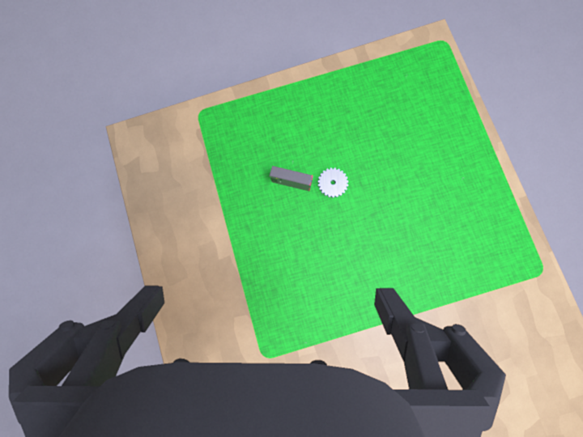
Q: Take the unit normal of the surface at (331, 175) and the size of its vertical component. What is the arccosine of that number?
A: Around 1 degree
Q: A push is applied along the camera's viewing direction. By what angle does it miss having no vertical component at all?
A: Around 81 degrees
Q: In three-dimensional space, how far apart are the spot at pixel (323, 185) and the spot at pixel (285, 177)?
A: Around 6 centimeters
